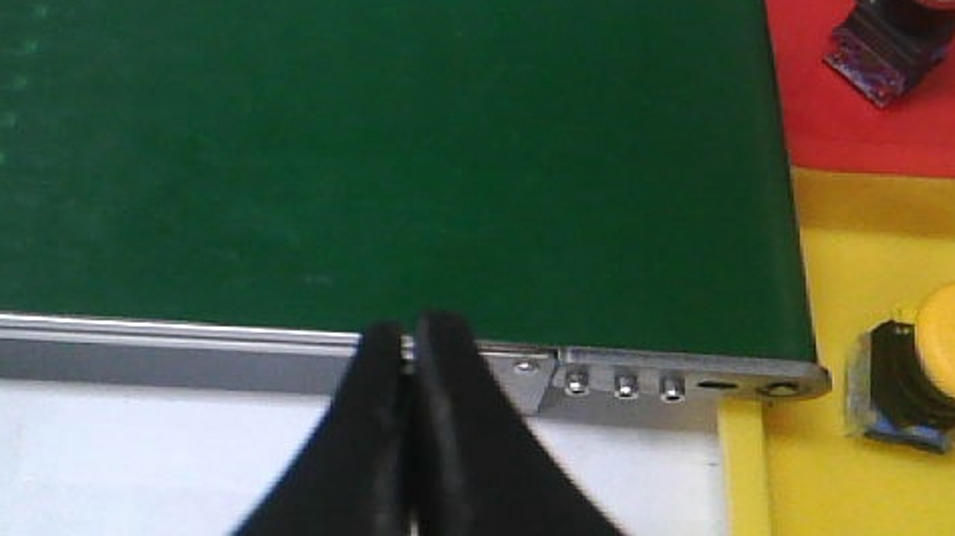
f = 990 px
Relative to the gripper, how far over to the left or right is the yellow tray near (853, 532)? 143 mm to the right
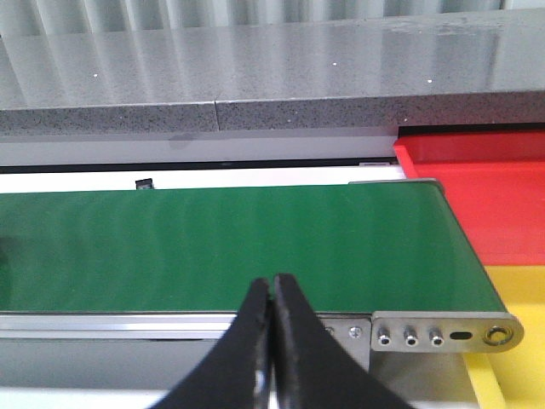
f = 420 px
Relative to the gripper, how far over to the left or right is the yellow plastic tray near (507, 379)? 147 mm to the right
